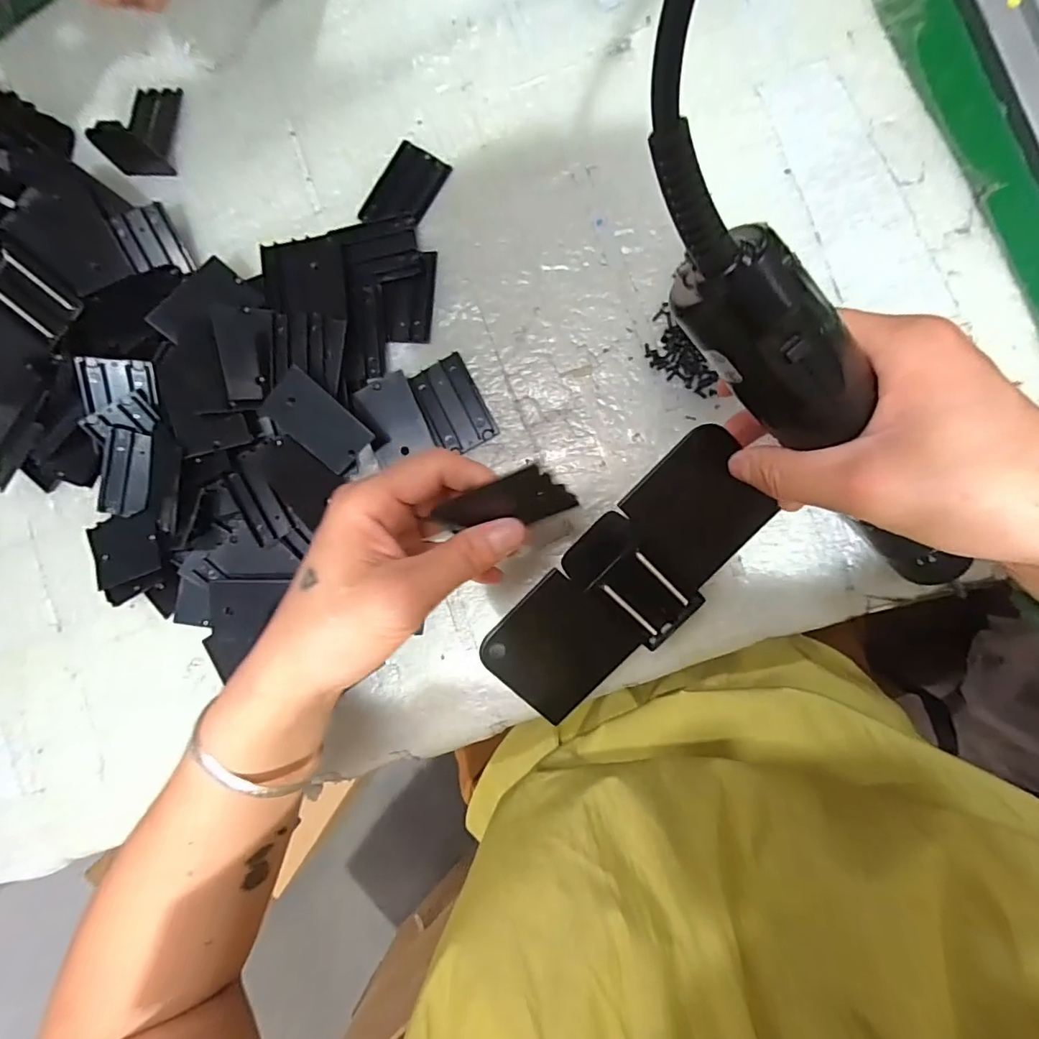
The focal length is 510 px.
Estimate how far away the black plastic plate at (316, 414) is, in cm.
29.0
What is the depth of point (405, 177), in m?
0.301
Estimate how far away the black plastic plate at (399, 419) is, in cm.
30.3
